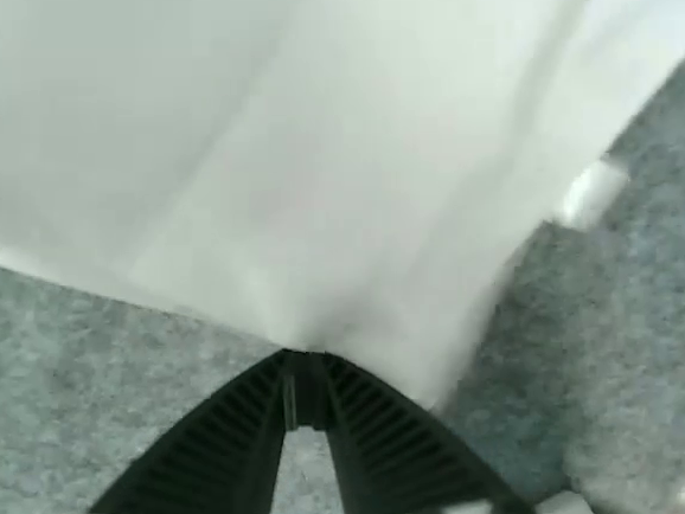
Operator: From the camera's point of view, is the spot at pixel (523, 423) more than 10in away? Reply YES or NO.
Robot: NO
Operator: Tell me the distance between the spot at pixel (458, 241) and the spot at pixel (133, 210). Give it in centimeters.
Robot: 8.3
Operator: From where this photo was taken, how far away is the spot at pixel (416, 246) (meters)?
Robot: 0.143
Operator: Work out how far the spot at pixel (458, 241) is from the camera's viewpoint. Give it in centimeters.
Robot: 14.4
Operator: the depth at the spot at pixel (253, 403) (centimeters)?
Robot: 10.8
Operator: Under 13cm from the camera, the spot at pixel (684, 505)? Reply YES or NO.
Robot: NO
